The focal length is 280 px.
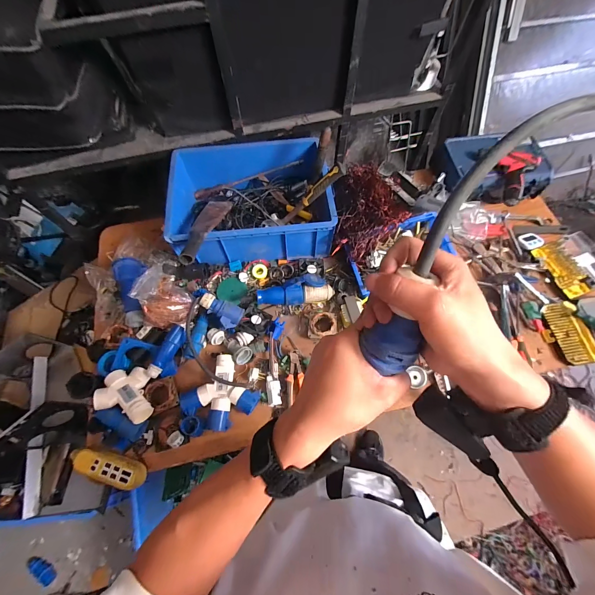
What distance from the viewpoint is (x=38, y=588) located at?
44.77 inches

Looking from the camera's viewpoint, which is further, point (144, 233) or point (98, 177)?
point (98, 177)

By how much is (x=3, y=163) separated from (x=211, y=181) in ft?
1.992

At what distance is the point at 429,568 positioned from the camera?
27.4 centimetres

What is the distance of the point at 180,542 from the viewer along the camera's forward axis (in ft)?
0.782

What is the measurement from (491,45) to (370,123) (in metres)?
0.766

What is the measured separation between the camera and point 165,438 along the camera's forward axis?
2.445ft

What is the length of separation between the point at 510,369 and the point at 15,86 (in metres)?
1.078

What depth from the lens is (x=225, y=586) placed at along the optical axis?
29.9cm

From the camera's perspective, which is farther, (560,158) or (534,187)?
(560,158)

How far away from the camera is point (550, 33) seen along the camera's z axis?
1.462 metres

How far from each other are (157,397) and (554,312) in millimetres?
1215

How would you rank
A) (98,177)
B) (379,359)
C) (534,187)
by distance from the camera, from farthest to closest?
(98,177) > (534,187) > (379,359)

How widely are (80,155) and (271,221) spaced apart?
0.663 m

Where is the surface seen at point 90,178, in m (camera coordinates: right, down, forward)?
(-1.126, -0.645, 1.535)

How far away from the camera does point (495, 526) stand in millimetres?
1234

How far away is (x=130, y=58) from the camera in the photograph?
73.8 centimetres

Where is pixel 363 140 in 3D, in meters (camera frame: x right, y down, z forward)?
(0.322, -0.762, 1.372)

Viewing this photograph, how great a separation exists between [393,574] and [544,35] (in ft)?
7.660

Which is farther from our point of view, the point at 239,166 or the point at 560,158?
the point at 560,158

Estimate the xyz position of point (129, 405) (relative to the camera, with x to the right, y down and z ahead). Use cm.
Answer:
(-40.5, 26.1, 68.1)

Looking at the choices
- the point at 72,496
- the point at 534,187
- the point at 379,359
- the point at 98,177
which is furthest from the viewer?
the point at 98,177

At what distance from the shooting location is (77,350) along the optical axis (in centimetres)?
109.7
